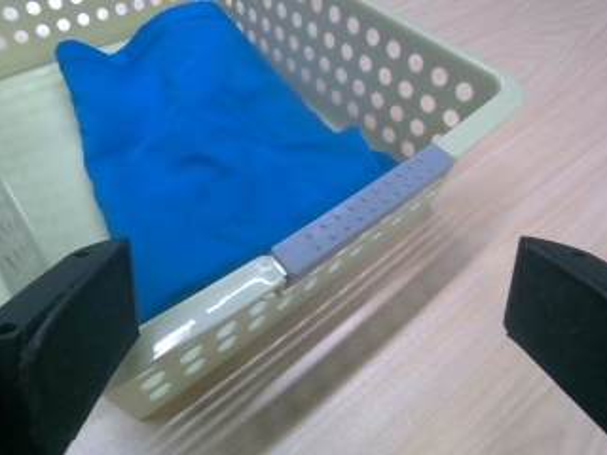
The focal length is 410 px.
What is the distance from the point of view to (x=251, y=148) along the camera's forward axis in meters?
0.24

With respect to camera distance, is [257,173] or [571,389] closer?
[571,389]

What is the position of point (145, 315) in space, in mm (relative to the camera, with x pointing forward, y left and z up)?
(176, 69, -39)

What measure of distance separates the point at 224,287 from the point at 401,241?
0.14m

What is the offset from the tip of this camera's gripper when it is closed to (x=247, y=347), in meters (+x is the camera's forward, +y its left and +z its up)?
(0.072, 0.028, -0.047)

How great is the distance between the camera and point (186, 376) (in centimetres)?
15.8

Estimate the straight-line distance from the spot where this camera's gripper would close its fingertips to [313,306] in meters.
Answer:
0.09

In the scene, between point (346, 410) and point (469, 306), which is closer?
point (346, 410)

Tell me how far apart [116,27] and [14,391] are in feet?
1.09

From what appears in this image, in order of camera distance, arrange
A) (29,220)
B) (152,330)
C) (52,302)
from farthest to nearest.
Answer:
(29,220) → (152,330) → (52,302)

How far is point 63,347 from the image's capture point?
0.207 ft

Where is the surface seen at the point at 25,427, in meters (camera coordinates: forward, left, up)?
(0.056, 0.040, -0.029)

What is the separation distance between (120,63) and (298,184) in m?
0.17

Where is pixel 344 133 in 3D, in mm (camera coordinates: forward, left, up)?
(236, -23, 53)

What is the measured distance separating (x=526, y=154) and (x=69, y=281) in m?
0.30

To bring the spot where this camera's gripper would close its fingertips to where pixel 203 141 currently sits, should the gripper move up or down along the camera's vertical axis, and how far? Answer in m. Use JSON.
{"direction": "up", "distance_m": 0.055}

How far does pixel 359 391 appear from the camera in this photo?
181 millimetres

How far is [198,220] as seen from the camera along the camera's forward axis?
0.659 feet

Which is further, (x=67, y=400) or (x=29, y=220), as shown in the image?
(x=29, y=220)

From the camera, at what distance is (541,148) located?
29.4cm

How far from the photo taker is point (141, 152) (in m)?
0.24

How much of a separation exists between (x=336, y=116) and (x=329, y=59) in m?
0.04

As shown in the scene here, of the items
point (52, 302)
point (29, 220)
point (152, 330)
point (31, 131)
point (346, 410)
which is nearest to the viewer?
point (52, 302)

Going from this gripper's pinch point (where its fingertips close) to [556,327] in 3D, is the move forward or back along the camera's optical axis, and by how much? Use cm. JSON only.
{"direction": "back", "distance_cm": 3.2}

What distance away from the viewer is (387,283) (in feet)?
0.71

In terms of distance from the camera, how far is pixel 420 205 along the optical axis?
0.744 feet

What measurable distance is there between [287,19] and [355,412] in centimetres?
23.5
